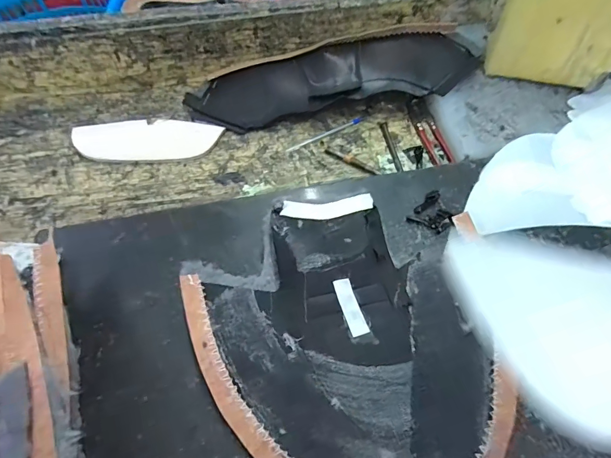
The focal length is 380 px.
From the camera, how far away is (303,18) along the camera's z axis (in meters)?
0.452

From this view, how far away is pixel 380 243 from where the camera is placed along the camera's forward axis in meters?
0.320

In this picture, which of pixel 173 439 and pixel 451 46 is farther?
pixel 451 46

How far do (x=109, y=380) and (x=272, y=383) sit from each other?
0.120m

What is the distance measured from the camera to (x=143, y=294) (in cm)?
31.2

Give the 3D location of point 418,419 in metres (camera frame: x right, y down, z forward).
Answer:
(0.074, 0.124, 0.251)

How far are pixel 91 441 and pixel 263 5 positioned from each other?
0.449 metres

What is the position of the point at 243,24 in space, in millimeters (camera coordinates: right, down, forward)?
(-71, -236, 445)

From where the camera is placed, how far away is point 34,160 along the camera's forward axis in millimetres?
422

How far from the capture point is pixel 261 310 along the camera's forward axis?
0.962 feet

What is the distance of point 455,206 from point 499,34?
0.204 meters

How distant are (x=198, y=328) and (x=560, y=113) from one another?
0.423m

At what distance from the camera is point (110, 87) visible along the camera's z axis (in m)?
0.476

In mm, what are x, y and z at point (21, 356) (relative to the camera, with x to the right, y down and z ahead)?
(-166, 74, 224)

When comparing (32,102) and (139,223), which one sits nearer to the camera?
(139,223)

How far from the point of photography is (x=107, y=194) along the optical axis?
40.1 cm

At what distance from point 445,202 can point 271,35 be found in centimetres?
29.0

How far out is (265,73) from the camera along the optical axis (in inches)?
18.35

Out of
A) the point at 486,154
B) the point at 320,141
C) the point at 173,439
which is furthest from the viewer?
the point at 320,141

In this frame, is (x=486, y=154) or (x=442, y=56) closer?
(x=486, y=154)

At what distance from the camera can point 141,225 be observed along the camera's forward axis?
1.128 feet

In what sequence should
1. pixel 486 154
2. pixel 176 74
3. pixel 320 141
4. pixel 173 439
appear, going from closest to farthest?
pixel 173 439, pixel 486 154, pixel 320 141, pixel 176 74
